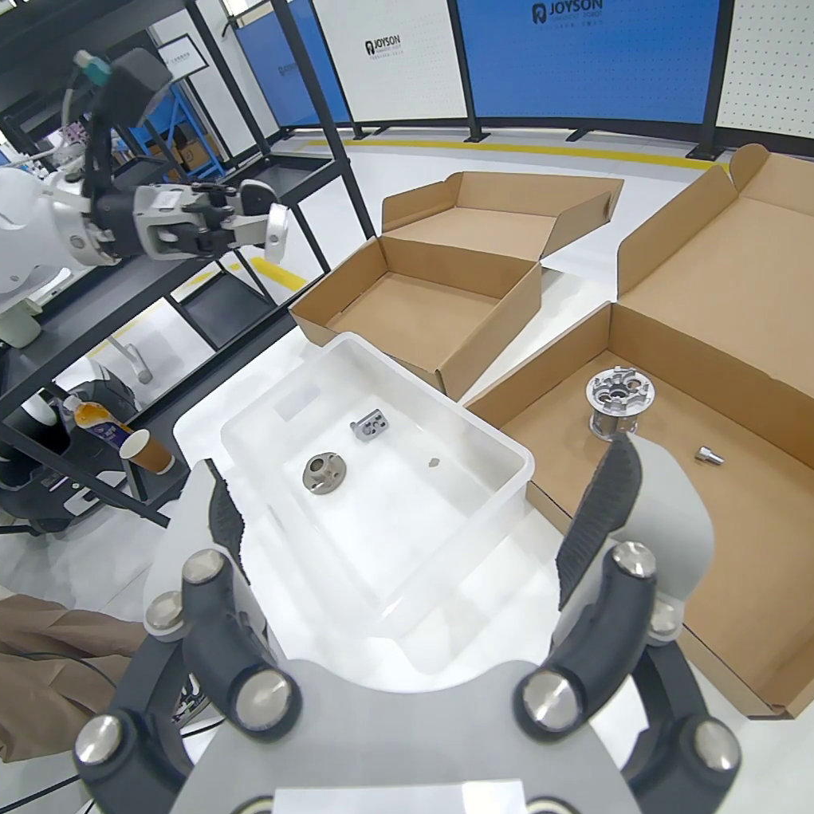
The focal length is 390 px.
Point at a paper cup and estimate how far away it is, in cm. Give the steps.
Pixel: (139, 448)
Edges: (128, 437), (164, 473)
Span in the image = sqrt((164 - 128)**2 + (473 - 437)**2) = 51 px
Physical span ~ 11.4 cm
Depth = focal length * physical span / span in the image = 390 * 11.4 / 51 = 87.2 cm
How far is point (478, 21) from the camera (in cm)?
184.5
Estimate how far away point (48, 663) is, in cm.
66.5
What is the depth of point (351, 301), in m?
0.677
